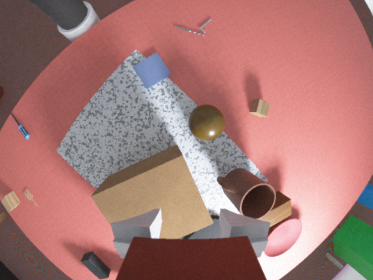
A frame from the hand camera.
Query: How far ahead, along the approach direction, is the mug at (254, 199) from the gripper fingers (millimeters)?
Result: 172 millimeters.
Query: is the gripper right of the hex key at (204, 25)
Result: Nope.
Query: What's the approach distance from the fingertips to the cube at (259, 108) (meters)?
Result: 0.184 meters.
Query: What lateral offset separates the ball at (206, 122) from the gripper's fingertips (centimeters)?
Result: Right by 2.6 centimeters.
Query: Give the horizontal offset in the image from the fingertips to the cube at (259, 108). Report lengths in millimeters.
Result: Right by 140 millimeters.
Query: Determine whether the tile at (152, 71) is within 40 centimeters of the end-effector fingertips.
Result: Yep.
